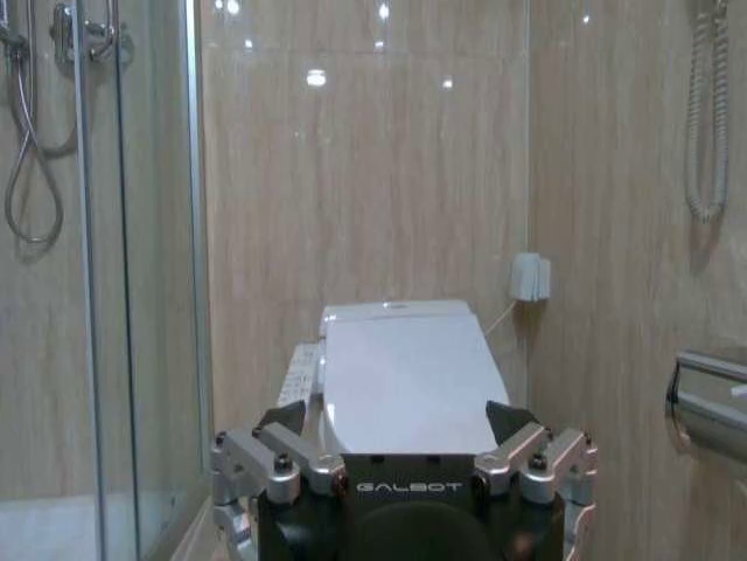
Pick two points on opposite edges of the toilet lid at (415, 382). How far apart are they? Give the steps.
True span ≈ 37.2 cm
Edges: (325, 382), (502, 382)
Span in pixels = 502 - 325 = 177 px
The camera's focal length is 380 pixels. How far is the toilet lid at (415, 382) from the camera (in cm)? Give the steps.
Distance = focal length × true span / span in pixels = 380 × 37.2 / 177 = 79.9 cm
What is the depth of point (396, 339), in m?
0.921
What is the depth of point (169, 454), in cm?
114.4
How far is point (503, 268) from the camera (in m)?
1.351
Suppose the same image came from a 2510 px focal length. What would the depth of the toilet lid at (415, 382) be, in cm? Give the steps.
Distance = focal length × true span / span in pixels = 2510 × 37.2 / 177 = 527.5 cm
